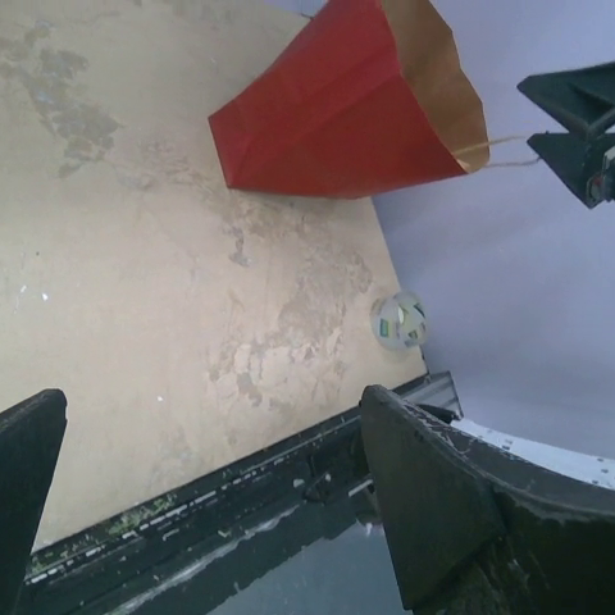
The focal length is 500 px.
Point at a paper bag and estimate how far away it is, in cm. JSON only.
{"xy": [365, 109], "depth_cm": 56.1}
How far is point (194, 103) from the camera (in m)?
0.701
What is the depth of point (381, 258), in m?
0.887
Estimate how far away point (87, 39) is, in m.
0.618
